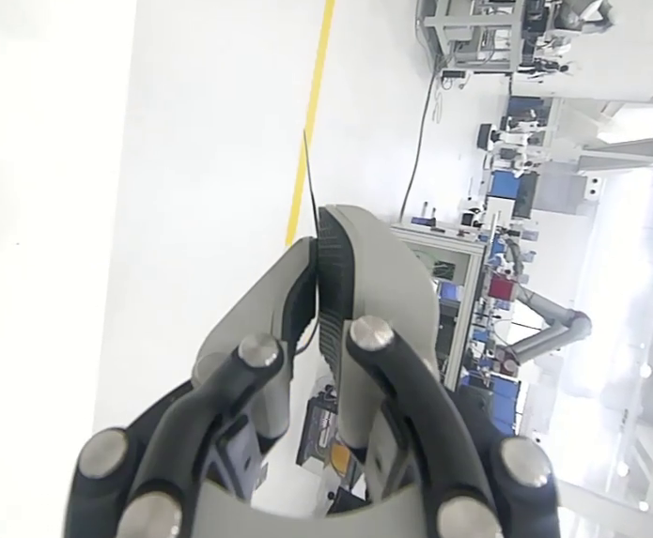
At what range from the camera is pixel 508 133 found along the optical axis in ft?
19.107

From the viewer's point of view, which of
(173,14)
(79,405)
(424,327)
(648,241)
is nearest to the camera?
(424,327)

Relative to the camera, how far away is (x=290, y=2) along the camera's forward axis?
180.8 cm

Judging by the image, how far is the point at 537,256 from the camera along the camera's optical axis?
5.955 m

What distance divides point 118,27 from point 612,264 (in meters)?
6.692

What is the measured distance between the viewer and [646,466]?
568.6 cm

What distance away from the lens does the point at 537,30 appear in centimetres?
350.6

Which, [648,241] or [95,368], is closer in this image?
[95,368]

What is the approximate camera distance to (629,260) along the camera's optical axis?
566.8 centimetres

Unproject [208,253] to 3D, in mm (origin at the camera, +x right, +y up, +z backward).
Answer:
(-496, 72, -1727)

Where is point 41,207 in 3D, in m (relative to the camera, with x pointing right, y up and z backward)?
(-0.278, 0.062, -0.392)

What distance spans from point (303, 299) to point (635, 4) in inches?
225.44

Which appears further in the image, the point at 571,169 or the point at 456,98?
the point at 571,169

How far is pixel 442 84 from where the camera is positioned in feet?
14.388

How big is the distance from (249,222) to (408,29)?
242.9 centimetres

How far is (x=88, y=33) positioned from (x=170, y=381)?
1.527 meters

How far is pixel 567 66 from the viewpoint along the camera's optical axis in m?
4.551
